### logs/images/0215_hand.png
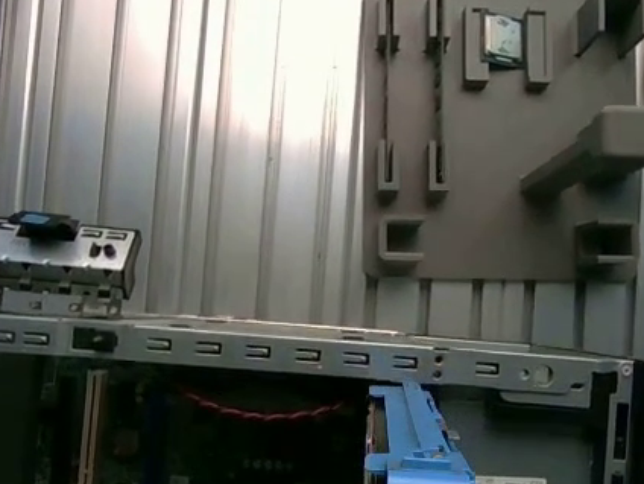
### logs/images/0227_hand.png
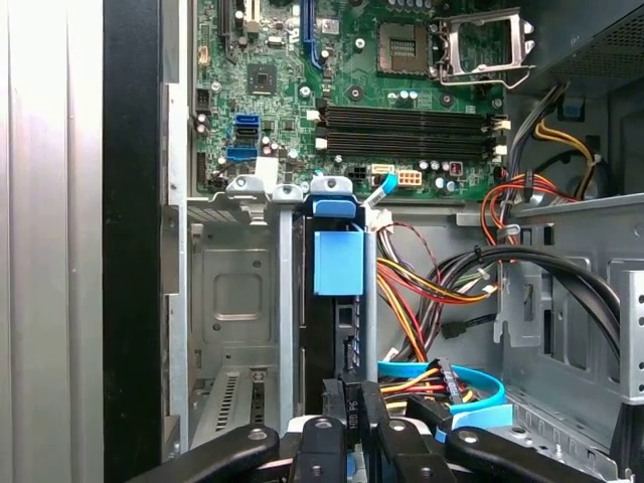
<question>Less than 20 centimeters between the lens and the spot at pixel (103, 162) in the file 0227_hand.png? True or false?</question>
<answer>true</answer>
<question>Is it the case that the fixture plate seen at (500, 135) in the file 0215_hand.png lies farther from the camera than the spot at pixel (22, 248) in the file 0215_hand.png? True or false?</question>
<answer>true</answer>
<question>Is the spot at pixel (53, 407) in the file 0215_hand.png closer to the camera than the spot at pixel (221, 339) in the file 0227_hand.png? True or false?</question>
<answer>false</answer>
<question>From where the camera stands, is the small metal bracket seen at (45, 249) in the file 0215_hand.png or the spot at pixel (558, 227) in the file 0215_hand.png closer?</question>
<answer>the small metal bracket seen at (45, 249) in the file 0215_hand.png</answer>
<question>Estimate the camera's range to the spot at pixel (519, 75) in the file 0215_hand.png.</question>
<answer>roughly 44.9 centimeters</answer>
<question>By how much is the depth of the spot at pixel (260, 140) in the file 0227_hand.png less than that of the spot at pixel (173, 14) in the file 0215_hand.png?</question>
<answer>17.7 centimeters</answer>
